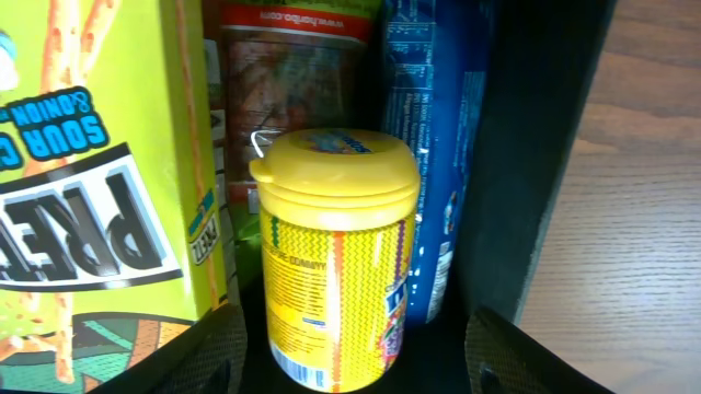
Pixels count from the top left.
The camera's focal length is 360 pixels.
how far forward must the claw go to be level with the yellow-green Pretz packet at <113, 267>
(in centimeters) 1cm ahead.
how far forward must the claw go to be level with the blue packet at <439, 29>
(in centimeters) 7cm ahead.
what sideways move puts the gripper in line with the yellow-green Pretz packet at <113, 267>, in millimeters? For the yellow-green Pretz packet at <113, 267>: 67mm to the left.
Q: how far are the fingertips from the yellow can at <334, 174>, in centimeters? I estimate 4cm.
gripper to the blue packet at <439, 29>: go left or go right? Right, I think.
